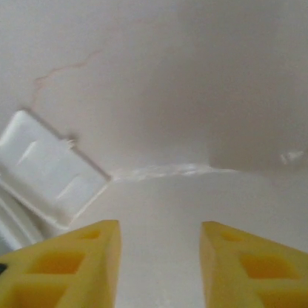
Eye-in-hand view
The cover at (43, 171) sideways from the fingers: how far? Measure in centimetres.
About 5.2 centimetres to the left, I think.
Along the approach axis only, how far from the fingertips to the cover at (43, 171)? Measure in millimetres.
Looks like 38 millimetres.
